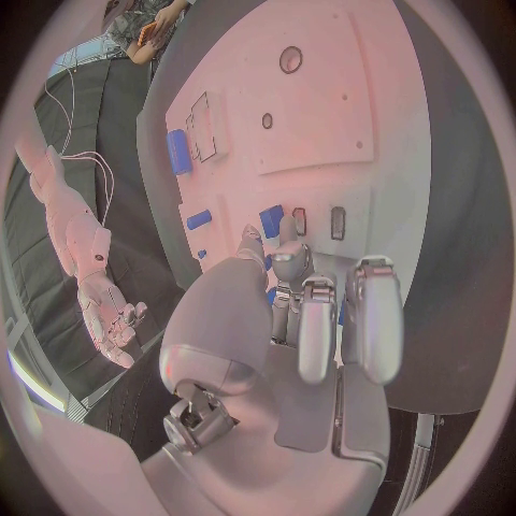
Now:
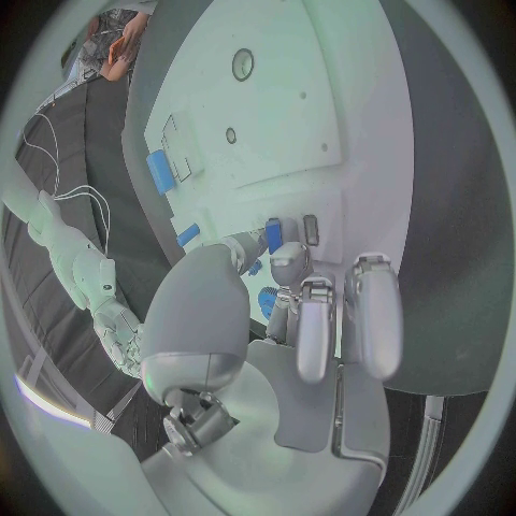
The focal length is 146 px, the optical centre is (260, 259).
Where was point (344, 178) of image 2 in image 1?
[373, 177]
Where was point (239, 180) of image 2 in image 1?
[268, 165]
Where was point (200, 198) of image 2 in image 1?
[217, 184]
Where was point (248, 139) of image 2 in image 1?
[286, 126]
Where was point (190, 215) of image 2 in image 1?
[203, 201]
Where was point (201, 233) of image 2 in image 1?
[213, 221]
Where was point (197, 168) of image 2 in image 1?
[223, 149]
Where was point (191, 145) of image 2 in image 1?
[220, 126]
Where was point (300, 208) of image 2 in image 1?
[329, 199]
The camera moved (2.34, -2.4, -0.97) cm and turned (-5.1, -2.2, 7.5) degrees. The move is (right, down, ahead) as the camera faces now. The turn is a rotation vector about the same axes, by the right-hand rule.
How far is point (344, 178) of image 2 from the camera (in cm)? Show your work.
Same point in image 1: (373, 177)
Lens distortion: too large to triangulate
Depth: about 8.9 cm
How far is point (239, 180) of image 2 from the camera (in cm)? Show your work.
Same point in image 1: (268, 165)
Lens distortion: too large to triangulate
Depth: about 13.8 cm
